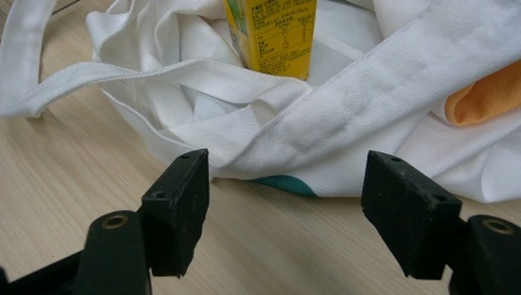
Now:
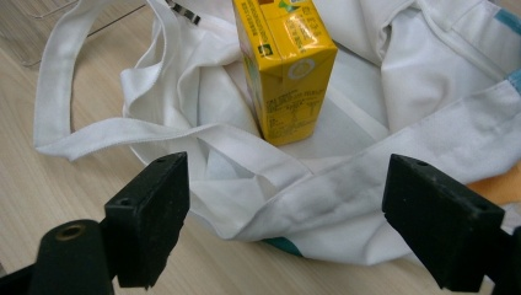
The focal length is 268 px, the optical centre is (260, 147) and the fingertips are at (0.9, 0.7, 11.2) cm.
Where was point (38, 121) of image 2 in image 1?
[0, 92]
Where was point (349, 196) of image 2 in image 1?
[360, 106]
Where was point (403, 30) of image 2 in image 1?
out of view
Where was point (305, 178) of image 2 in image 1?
[306, 94]
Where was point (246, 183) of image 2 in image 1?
[239, 113]
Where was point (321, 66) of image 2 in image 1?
out of view
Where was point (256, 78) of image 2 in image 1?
out of view
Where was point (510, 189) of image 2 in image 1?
out of view
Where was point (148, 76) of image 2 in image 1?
[119, 20]
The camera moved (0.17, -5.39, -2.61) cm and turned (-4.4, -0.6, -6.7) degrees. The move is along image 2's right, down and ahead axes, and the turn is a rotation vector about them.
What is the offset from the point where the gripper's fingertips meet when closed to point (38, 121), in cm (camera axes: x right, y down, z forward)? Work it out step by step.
Match in image 1: (0, 92)
Lens distortion: small
Without the rotation = (0, 92) rotated by (4.4, 0.6, 6.7) degrees = (9, 40)
Shift in y = 40 − 121 = -81 px
Pixels from centre = 40 − 147 = -107 px
Depth = (focal length × move down − pixels from centre × move ahead) ÷ shift = (268 × (-5.39) − (-107) × (-2.61)) ÷ (-81) = (-1444.52 − 279.27) ÷ (-81) = -1723.79 ÷ (-81) = 21.3 cm
Right of the camera = (x − centre x) × depth ÷ focal length = (38 − 260) × 21.3 ÷ 268 = -17.6 cm
Down from the camera = (y − centre y) × depth ÷ focal length = (121 − 147) × 21.3 ÷ 268 = -2.1 cm
Offset = (right, down, depth) − fingertips = (-17.6, -2.1, 21.3) − (0.9, 0.7, 11.2) = (-18.5, -2.8, 10.1) cm
If I closed now, would that point be between the fingertips? no
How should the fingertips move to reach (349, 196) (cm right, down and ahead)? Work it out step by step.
Match in image 1: (360, 106)
Lens distortion: small
Without the rotation = (360, 106) rotated by (4.4, 0.6, 6.7) degrees = (370, 97)
Shift in y = 97 − 196 = -99 px
Pixels from centre = 97 − 147 = -50 px
Depth = (focal length × move down − pixels from centre × move ahead) ÷ shift = (268 × (-5.39) − (-50) × (-2.61)) ÷ (-99) = (-1444.52 − 130.5) ÷ (-99) = -1575.02 ÷ (-99) = 15.9 cm
Right of the camera = (x − centre x) × depth ÷ focal length = (349 − 260) × 15.9 ÷ 268 = 5.3 cm
Down from the camera = (y − centre y) × depth ÷ focal length = (196 − 147) × 15.9 ÷ 268 = 2.9 cm
Offset = (right, down, depth) − fingertips = (5.3, 2.9, 15.9) − (0.9, 0.7, 11.2) = (4.4, 2.2, 4.7) cm
If I closed now, would that point be between the fingertips? no
